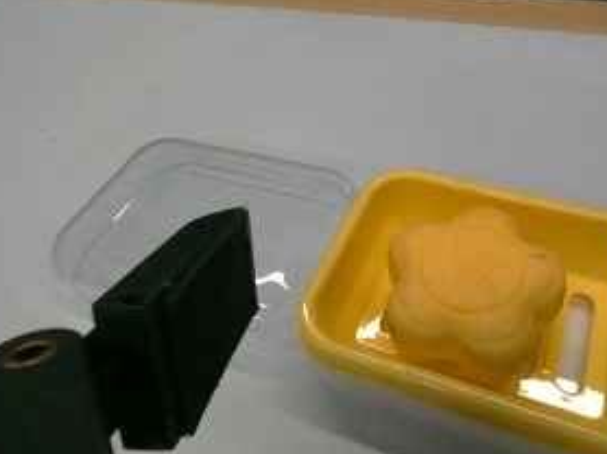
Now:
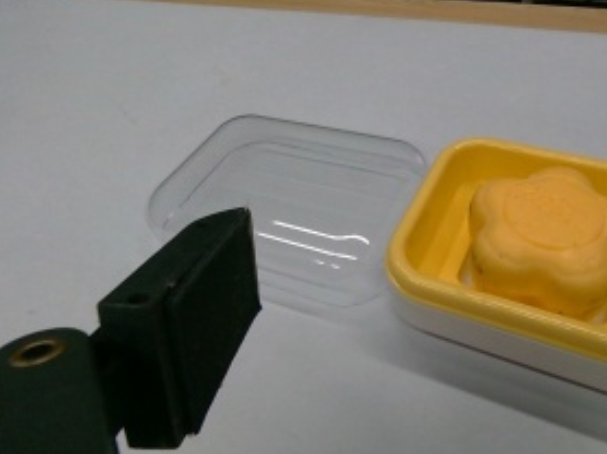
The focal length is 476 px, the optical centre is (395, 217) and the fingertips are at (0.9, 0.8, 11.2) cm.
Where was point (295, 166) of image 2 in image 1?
[221, 194]
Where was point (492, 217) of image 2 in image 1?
[407, 271]
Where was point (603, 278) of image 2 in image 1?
[518, 343]
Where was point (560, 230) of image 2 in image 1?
[475, 289]
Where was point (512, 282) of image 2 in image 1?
[425, 346]
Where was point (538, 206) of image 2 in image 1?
[455, 259]
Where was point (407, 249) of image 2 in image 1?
[318, 307]
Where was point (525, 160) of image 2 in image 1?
[452, 194]
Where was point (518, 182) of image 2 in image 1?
[438, 228]
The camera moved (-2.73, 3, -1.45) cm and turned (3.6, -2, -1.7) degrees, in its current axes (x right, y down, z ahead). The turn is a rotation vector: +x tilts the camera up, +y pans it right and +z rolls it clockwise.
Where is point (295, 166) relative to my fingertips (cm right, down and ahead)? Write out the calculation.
Match in image 1: (221, 194)
Lens distortion: small
Corrected for the turn = (221, 194) rotated by (-3.6, 2, 1.7) degrees = (240, 219)
Shift in x = 240 - 295 = -55 px
Pixels from centre = 240 - 395 = -155 px
Depth = (focal length * move right - pixels from centre * move ahead) / shift = (476 * (-2.73) - (-155) * (-1.45)) / (-55) = (-1299.48 - 224.75) / (-55) = -1524.23 / (-55) = 27.7 cm
Right of the camera = (x - centre x) * depth / focal length = (295 - 395) * 27.7 / 476 = -5.8 cm
Down from the camera = (y - centre y) * depth / focal length = (166 - 217) * 27.7 / 476 = -3.0 cm
From the fingertips = (right, down, depth) - fingertips = (-5.8, -3.0, 27.7) - (0.9, 0.8, 11.2) = (-6.7, -3.8, 16.5) cm
Would closing now pinch that exact spot? no
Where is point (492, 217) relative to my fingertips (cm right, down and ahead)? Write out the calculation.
Match in image 1: (407, 271)
Lens distortion: small
Corrected for the turn = (407, 271) rotated by (-3.6, 2, 1.7) degrees = (422, 302)
Shift in y = 302 - 217 = 85 px
Pixels from centre = 302 - 217 = 85 px
Depth = (focal length * move down - pixels from centre * move ahead) / shift = (476 * 3 - 85 * (-1.45)) / 85 = (1428 - (-123.25)) / 85 = 1551.25 / 85 = 18.2 cm
Right of the camera = (x - centre x) * depth / focal length = (492 - 395) * 18.2 / 476 = 3.7 cm
Down from the camera = (y - centre y) * depth / focal length = (217 - 217) * 18.2 / 476 = 0.0 cm
From the fingertips = (right, down, depth) - fingertips = (3.7, 0.0, 18.2) - (0.9, 0.8, 11.2) = (2.8, -0.8, 7.0) cm
Would closing now pinch that exact spot? no
